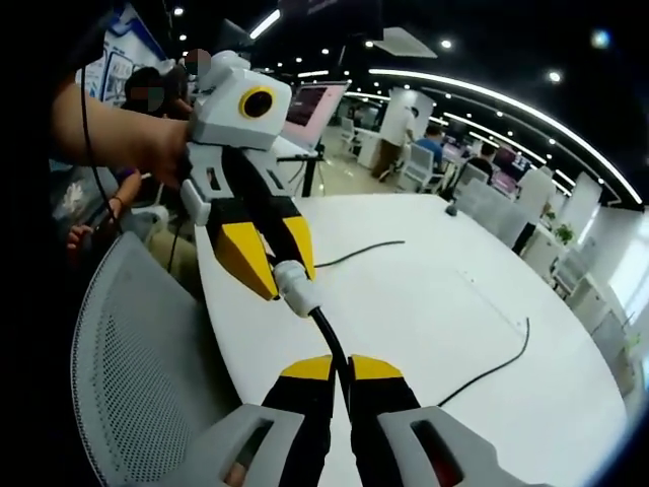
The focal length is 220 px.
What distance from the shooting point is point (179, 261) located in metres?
0.55

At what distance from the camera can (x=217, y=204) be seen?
0.11m

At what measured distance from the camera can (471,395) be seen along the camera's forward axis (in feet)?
0.80

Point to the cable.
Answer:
(326, 333)

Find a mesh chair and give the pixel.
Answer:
[133, 354]

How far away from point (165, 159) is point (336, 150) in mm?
4996

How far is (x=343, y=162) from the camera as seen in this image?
161.88 inches

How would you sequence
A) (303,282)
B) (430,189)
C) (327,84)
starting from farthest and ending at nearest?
(430,189)
(327,84)
(303,282)

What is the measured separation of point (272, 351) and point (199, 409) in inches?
5.32

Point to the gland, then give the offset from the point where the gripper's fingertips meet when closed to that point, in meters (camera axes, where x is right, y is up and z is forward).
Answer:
(291,284), offset (-0.027, 0.044, -0.010)

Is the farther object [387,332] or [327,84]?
[327,84]

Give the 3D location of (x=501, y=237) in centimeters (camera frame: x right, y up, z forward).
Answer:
(92.9, 7.8, 92.0)

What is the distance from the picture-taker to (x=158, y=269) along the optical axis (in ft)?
0.76

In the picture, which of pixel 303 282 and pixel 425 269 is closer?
pixel 303 282

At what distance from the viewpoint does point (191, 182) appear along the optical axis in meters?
0.11

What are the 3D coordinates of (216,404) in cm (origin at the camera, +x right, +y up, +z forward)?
(-14.4, -18.7, 18.5)

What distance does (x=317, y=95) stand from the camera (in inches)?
22.39

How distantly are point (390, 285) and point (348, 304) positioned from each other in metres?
0.12

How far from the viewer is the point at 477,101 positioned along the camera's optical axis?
3422 millimetres

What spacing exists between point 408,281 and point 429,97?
6398mm
